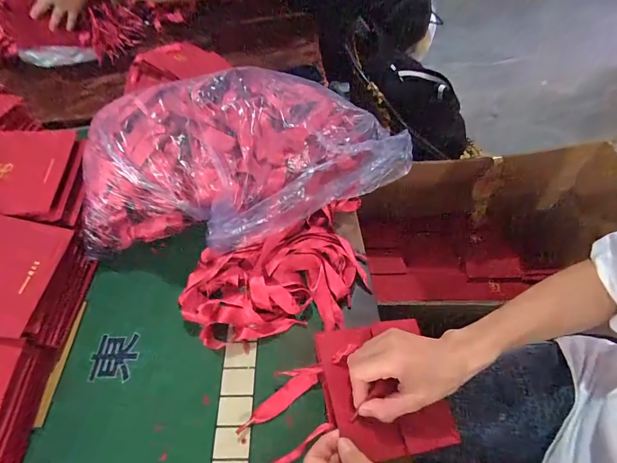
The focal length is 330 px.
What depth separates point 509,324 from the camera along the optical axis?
0.36 m

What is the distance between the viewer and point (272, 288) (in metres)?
0.43

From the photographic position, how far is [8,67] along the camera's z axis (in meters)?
0.80

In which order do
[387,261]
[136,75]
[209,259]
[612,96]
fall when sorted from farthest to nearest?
[612,96] → [387,261] → [136,75] → [209,259]

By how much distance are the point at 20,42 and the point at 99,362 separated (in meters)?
0.84

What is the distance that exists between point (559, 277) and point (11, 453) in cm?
63.3

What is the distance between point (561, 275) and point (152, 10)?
1.04 metres

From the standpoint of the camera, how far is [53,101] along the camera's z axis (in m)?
0.76

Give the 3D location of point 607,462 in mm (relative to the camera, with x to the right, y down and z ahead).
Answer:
(290, 224, 319)

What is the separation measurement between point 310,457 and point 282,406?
6.9 cm

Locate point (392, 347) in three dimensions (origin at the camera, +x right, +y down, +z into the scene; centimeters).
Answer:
(8.5, 11.7, 33.2)

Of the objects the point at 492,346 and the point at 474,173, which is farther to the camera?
the point at 474,173

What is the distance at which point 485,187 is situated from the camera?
733 millimetres

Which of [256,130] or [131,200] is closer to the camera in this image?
[256,130]

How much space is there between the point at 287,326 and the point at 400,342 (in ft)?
0.48

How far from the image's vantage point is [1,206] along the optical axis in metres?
0.43

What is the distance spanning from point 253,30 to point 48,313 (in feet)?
2.57

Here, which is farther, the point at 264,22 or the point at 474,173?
the point at 264,22

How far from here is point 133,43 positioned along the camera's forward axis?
811mm

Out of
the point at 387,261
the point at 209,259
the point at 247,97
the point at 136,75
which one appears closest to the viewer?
the point at 247,97

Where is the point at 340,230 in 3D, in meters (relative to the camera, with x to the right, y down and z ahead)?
(0.048, -0.002, 0.503)

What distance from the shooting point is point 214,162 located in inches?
14.68

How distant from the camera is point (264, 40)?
86.9cm
